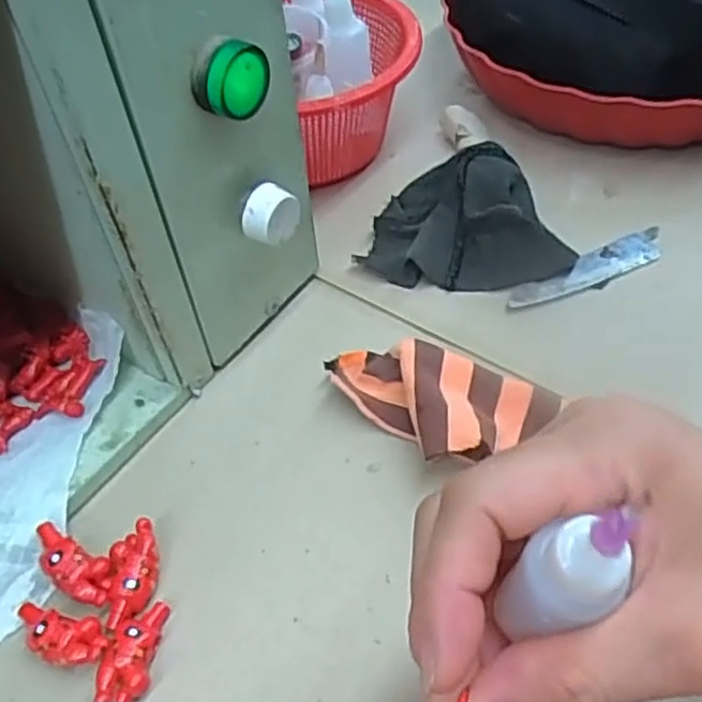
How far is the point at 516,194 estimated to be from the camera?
40.3 cm

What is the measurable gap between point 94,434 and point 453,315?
18.7 cm

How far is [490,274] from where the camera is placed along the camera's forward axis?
0.405m

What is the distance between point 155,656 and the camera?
29.5cm

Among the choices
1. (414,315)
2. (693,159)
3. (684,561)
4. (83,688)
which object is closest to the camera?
(684,561)

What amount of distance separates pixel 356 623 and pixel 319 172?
26.5 cm

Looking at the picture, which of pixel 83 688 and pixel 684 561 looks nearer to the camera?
pixel 684 561

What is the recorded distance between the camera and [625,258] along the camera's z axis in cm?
41.8

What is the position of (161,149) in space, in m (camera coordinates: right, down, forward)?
(-0.071, -0.075, 0.289)

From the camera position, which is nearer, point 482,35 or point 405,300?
point 405,300

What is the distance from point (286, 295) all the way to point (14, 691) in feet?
0.700

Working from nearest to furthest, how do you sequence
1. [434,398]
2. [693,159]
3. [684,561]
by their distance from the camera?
1. [684,561]
2. [434,398]
3. [693,159]

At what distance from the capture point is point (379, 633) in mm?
298

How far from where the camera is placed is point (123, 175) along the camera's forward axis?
27.8 cm

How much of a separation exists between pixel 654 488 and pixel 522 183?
0.262 meters

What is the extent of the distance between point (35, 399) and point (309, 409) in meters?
0.125

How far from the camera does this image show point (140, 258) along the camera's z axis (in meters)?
0.300

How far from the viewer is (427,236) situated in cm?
42.0

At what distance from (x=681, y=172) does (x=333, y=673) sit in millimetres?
353

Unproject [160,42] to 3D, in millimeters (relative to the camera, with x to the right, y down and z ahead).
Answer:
(-66, -106, 266)

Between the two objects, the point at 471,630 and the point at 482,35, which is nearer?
the point at 471,630

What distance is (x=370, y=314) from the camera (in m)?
0.403

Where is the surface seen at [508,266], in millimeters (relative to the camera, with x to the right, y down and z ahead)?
(83, -44, 403)
